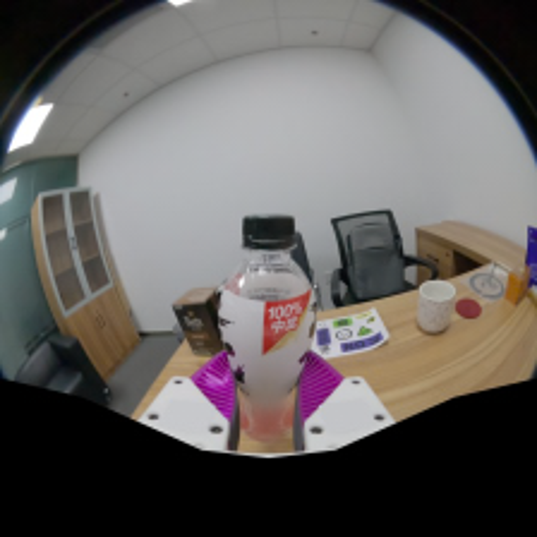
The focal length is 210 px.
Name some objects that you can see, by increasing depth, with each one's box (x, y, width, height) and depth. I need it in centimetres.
white mug: [417, 280, 38, 53]; 35.0 cm
sticker sheet: [312, 309, 76, 51]; 41.1 cm
dark brown box: [173, 288, 50, 69]; 42.3 cm
wooden cabinet: [417, 235, 38, 48]; 91.8 cm
black office chair: [331, 211, 108, 96]; 104.6 cm
black office chair: [290, 233, 34, 76]; 133.9 cm

